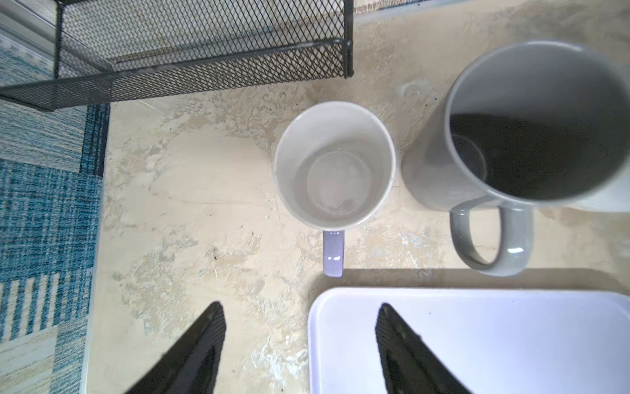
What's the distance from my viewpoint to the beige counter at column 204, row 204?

The beige counter at column 204, row 204 is at a depth of 27.5 centimeters.

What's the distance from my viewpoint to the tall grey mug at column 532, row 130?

The tall grey mug at column 532, row 130 is at a depth of 14.6 centimeters.

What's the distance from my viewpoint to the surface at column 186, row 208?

The surface at column 186, row 208 is at a depth of 28.0 centimeters.

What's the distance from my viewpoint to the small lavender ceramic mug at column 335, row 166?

The small lavender ceramic mug at column 335, row 166 is at a depth of 24.3 centimeters.

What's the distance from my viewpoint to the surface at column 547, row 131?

The surface at column 547, row 131 is at a depth of 13.5 centimeters.

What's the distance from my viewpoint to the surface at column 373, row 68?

The surface at column 373, row 68 is at a depth of 24.6 centimeters.

